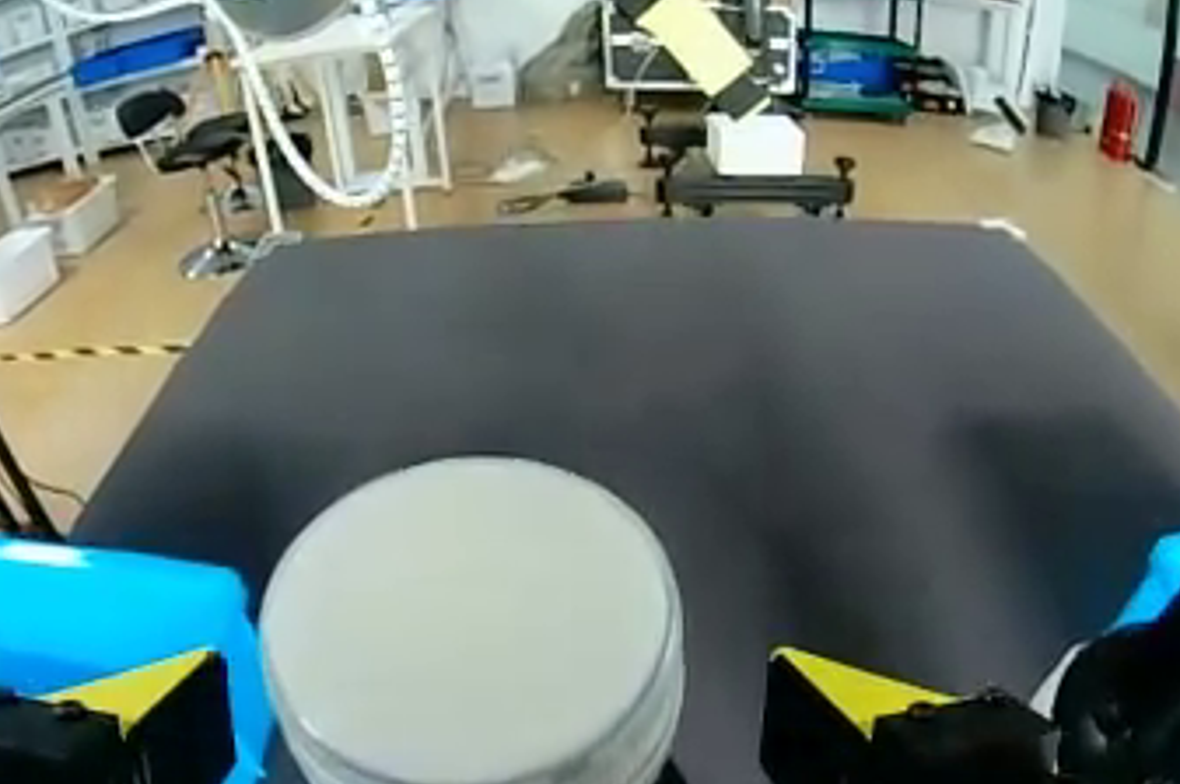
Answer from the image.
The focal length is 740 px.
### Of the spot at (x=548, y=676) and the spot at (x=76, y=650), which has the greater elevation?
It's the spot at (x=548, y=676).

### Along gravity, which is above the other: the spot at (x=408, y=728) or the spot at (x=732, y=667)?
The spot at (x=408, y=728) is higher.

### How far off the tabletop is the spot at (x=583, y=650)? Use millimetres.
Its height is 181 millimeters.

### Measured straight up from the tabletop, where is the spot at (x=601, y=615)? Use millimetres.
It's 181 millimeters up.

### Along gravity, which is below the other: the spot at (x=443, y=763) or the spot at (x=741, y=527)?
The spot at (x=741, y=527) is lower.

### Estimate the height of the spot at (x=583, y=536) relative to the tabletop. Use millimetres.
Its height is 182 millimeters.

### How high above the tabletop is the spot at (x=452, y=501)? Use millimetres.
It's 183 millimeters up.

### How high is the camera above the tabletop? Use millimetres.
The camera is at 246 millimeters.

